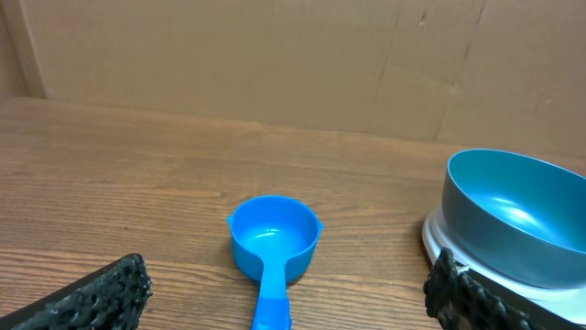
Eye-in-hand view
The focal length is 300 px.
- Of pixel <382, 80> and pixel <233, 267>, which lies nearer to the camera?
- Pixel <233, 267>
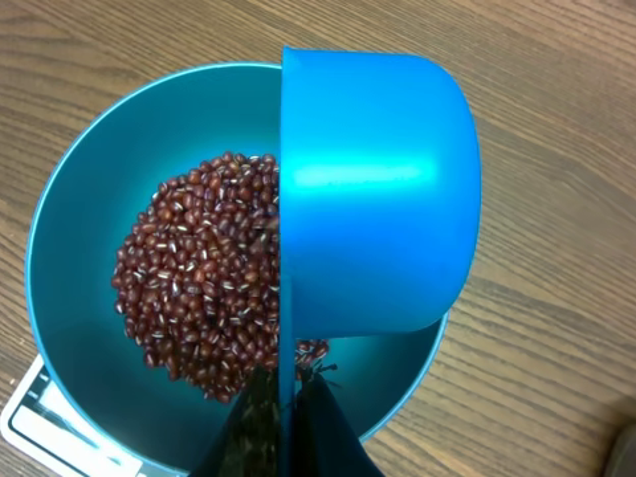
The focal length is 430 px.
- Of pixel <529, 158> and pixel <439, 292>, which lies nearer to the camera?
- Pixel <439, 292>
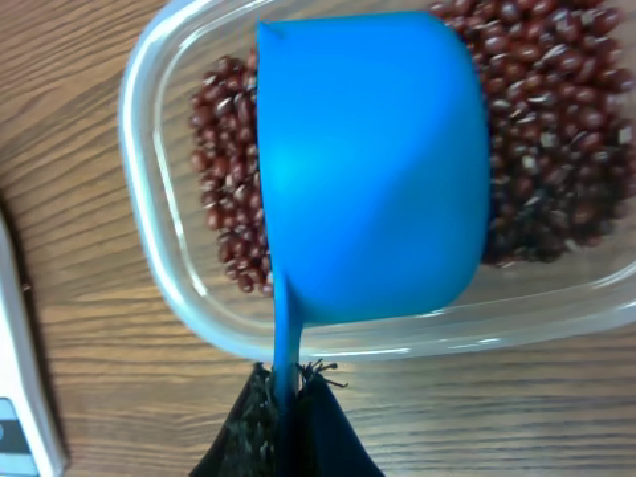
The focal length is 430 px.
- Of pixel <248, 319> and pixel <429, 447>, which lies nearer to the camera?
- Pixel <248, 319>
